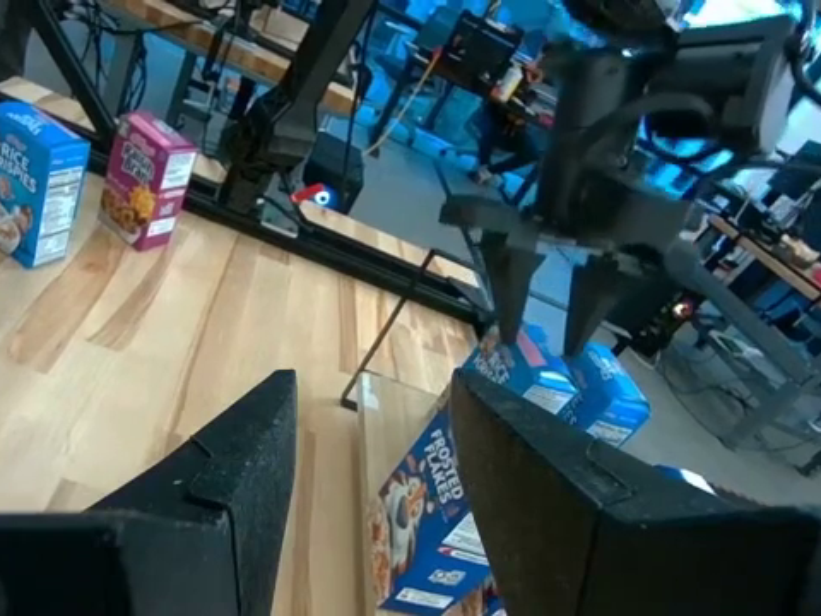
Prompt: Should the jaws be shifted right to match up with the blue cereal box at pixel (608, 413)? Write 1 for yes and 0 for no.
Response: 1

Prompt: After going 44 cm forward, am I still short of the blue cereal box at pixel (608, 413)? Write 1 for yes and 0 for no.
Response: 0

